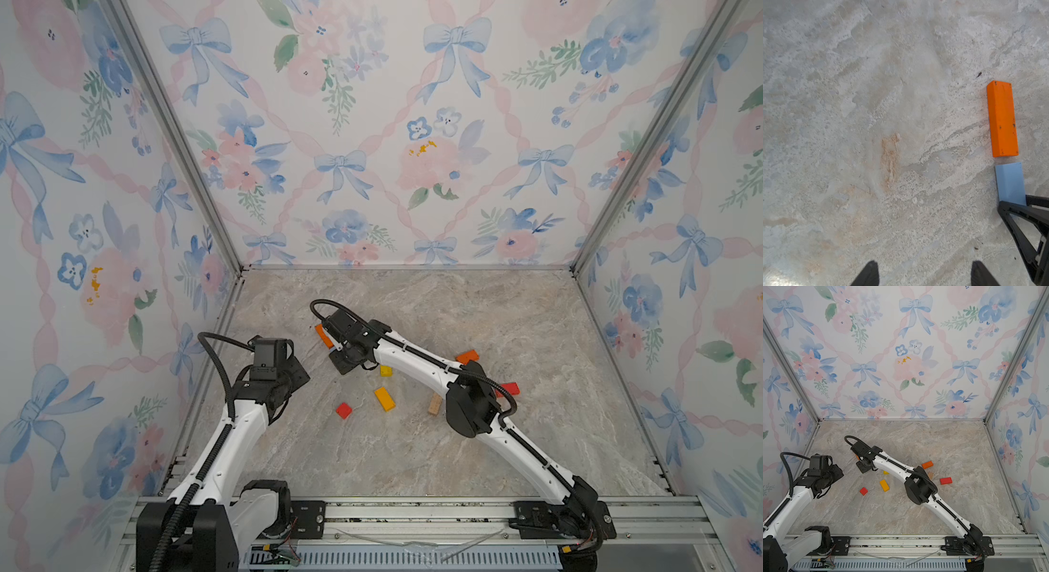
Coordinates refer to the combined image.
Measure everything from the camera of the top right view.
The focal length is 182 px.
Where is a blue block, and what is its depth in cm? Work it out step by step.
Pixel: (1010, 182)
Edge pixels: (997, 186), (1024, 183)
Size in pixels = √((1024 - 997)² + (186 - 183)²) = 27 px
Actual size ≈ 3.4 cm
Depth = focal length · actual size / size in pixels = 182 · 3.4 / 27 = 22.9 cm
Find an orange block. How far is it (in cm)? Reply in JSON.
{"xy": [1002, 119], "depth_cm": 22.2}
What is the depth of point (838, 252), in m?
0.164
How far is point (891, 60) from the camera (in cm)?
19.9
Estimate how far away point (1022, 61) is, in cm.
26.5
